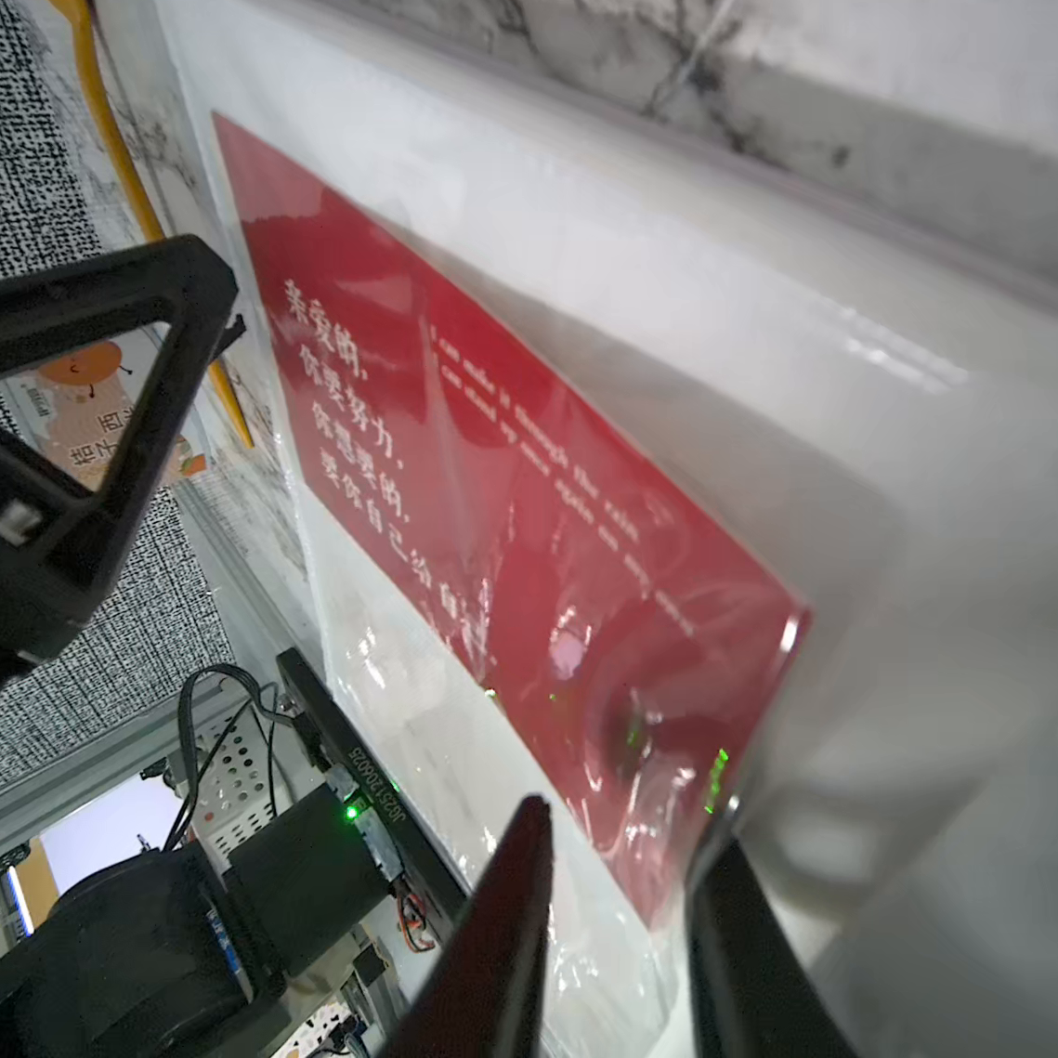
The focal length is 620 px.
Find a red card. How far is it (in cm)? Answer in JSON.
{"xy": [607, 610], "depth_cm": 9.6}
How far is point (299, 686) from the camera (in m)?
0.341
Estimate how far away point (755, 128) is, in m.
0.061
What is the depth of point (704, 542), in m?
0.076
